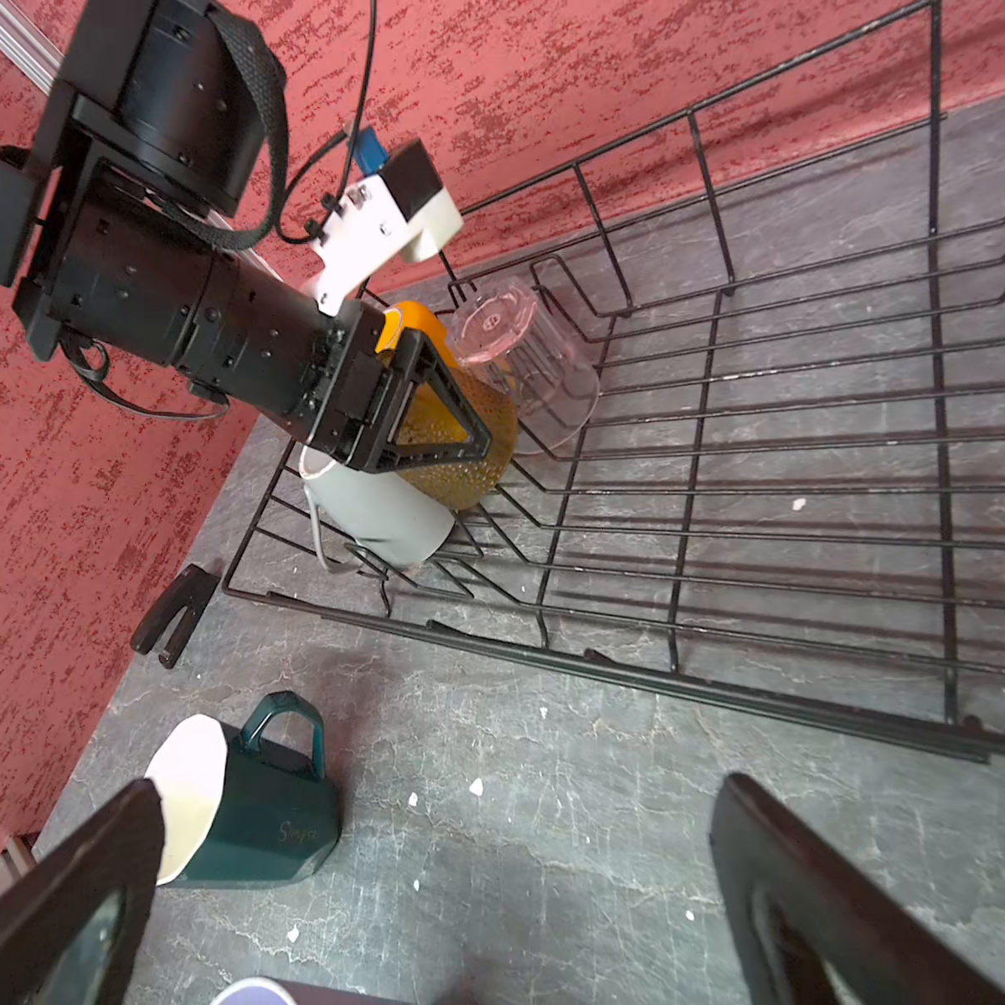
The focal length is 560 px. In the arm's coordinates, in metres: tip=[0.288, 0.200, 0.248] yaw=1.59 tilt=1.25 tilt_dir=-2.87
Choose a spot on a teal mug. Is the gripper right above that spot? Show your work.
Teal mug: pixel (261, 819)
Spot straight below the gripper: (765, 933)
Error right in the picture ≈ -0.235 m
Error up in the picture ≈ 0.053 m
Picture right, in the arm's axes = (cos(yaw), sin(yaw)) = (cos(1.59), sin(1.59)) = (-0.019, 1.000)
Picture up, in the arm's axes = (-sin(yaw), cos(yaw)) = (-1.000, -0.019)
Move = error right × picture right + error up × picture up = -0.235 × (-0.019, 1.000) + 0.053 × (-1.000, -0.019) = (-0.049, -0.236) m
New position = tip + move = (0.288, 0.200) + (-0.049, -0.236) = (0.239, -0.036) m
Length of the move = √((-0.049)² + (-0.236)²) = 0.241 m
Lined up (within 0.02 m)? 0.241 ≥ 0.02, so no
